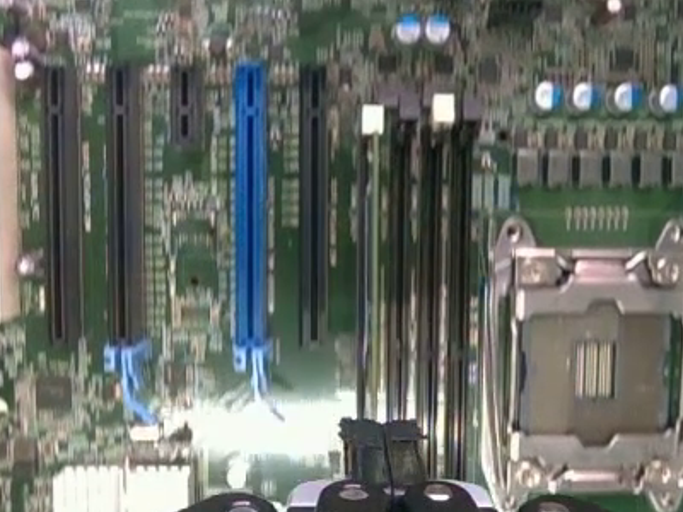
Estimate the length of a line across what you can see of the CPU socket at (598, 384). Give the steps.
Real size ≈ 8.4 cm
Opposite edges: (598, 491), (600, 249)
Size in the image = sqrt((600 - 598)^2 + (491 - 249)^2) = 242 px
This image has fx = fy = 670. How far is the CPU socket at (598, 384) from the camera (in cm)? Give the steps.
Depth = focal length * real size / size in the image = 670 * 8.4 / 242 = 23.3 cm
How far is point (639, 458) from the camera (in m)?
0.23
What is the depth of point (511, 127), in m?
0.23
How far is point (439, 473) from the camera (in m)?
0.23
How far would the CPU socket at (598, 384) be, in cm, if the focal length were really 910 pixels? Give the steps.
Depth = focal length * real size / size in the image = 910 * 8.4 / 242 = 31.6 cm
